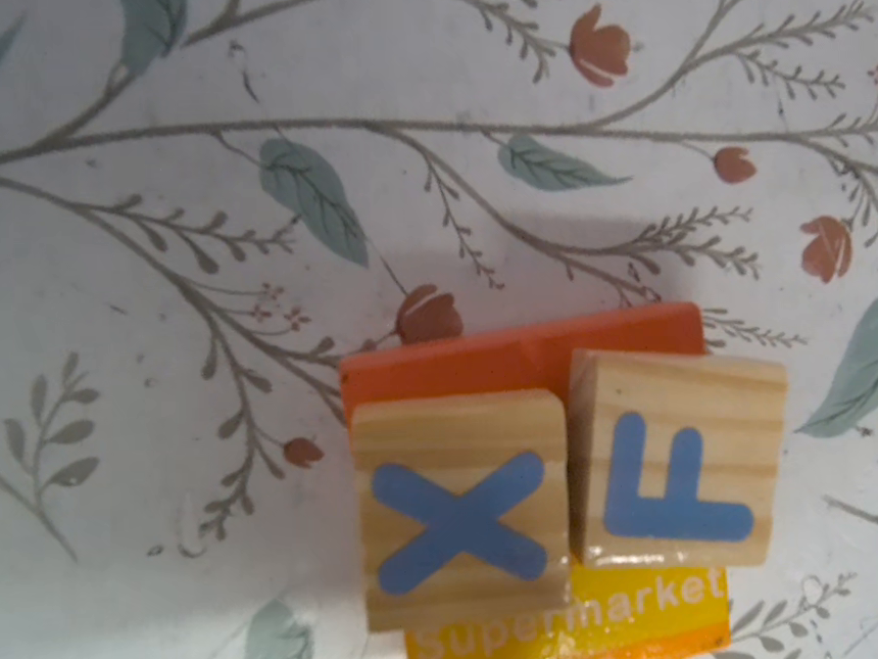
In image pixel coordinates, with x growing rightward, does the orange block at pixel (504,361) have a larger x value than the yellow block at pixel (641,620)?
No
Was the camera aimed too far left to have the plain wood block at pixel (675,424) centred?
Yes
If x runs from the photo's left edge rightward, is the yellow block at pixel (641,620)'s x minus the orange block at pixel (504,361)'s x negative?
No
